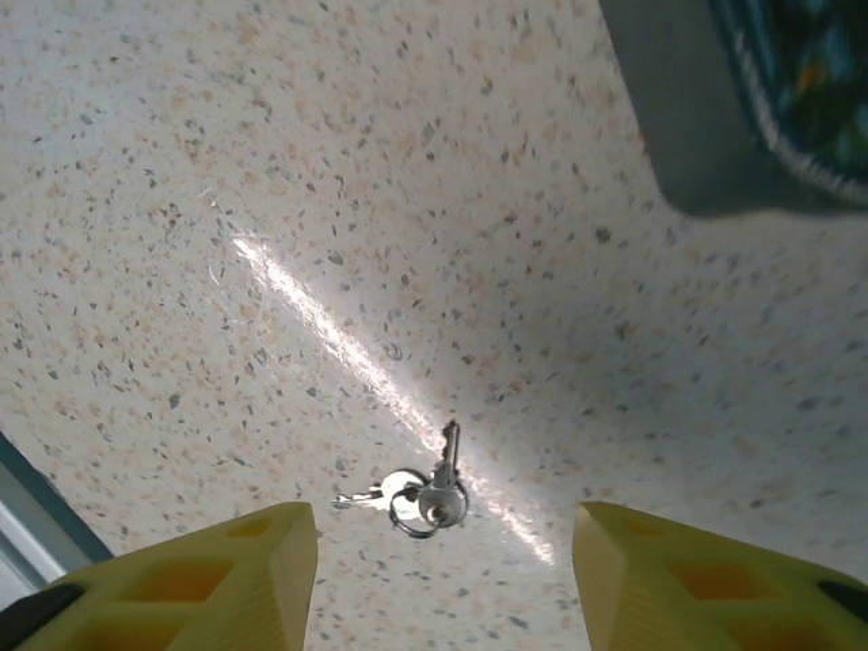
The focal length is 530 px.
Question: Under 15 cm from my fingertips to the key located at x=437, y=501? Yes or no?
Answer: Yes.

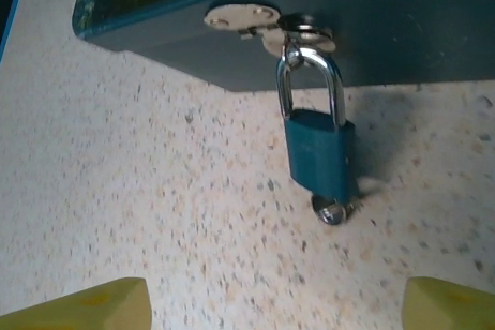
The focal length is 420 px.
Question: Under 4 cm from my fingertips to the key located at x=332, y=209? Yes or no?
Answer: No.

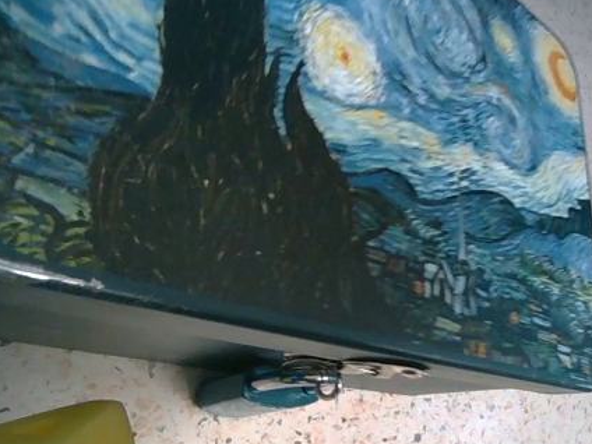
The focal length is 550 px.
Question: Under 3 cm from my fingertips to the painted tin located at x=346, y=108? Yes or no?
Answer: No.

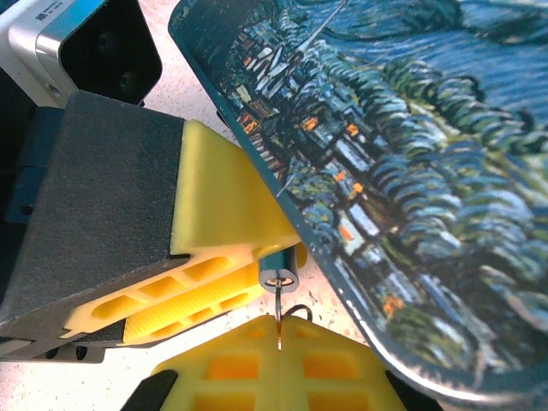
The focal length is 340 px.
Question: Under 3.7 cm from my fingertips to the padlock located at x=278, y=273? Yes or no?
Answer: Yes.

